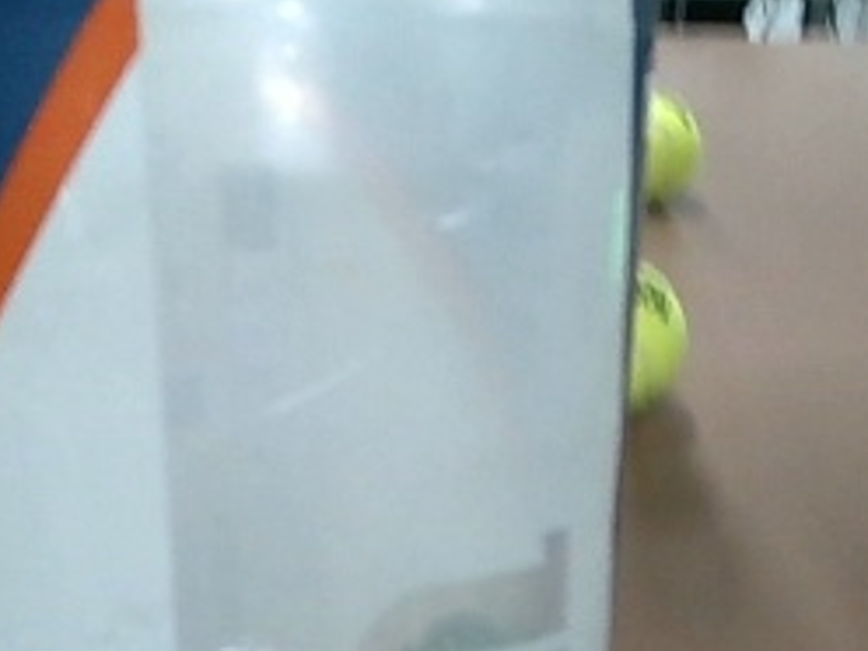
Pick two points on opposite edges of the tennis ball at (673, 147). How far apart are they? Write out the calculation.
Real size ≈ 6.8 cm
Opposite edges: (673, 96), (673, 197)
Apparent size = 197 - 96 = 101 px
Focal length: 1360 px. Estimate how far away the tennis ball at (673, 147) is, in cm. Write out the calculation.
Depth = focal length · real size / apparent size = 1360 · 6.8 / 101 = 91.6 cm
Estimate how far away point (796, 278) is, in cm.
76.4
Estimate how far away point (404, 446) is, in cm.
8.8
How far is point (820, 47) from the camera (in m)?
1.286
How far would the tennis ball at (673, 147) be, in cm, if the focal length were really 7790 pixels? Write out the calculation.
Depth = focal length · real size / apparent size = 7790 · 6.8 / 101 = 524.5 cm
